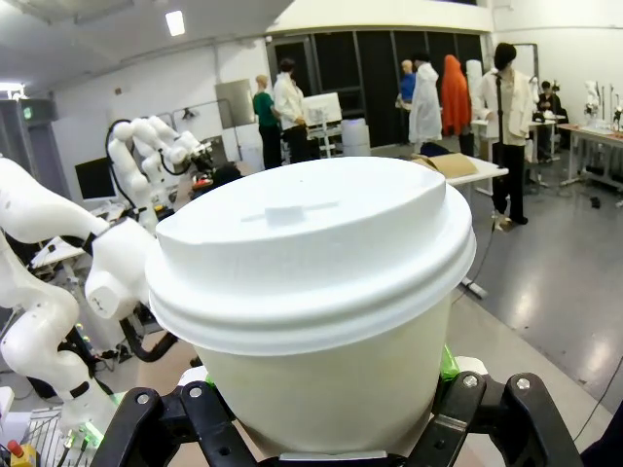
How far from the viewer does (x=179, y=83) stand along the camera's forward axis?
547.2 centimetres

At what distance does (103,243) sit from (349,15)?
6.884 metres

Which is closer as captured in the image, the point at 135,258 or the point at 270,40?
the point at 135,258

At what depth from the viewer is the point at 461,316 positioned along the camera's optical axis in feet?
6.587

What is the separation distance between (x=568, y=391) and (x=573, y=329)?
57.8 centimetres

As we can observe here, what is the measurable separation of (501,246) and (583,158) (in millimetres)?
2987

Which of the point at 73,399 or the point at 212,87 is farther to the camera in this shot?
the point at 212,87

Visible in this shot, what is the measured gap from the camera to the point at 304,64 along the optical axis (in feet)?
19.895

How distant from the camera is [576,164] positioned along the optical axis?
4.103 m

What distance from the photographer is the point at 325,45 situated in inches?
237.83

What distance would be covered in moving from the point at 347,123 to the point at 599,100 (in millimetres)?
3632

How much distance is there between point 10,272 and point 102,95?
6043 mm

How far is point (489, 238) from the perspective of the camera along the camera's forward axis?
115.22 inches

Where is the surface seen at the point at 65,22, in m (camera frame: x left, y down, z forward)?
(2.130, -1.888, 2.087)

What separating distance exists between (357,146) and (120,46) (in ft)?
11.978

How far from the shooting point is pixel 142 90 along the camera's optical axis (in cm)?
530.5

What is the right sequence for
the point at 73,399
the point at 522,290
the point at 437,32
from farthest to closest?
the point at 437,32, the point at 522,290, the point at 73,399

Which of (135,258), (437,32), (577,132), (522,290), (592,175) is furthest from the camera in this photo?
(437,32)

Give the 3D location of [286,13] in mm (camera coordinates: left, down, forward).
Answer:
(454, -4080, 5428)

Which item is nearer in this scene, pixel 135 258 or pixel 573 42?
pixel 135 258

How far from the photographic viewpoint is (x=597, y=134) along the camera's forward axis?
3.076 metres

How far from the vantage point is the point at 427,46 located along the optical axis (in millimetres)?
6509

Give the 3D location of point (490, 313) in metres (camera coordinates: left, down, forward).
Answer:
(-1.104, 0.451, 1.980)
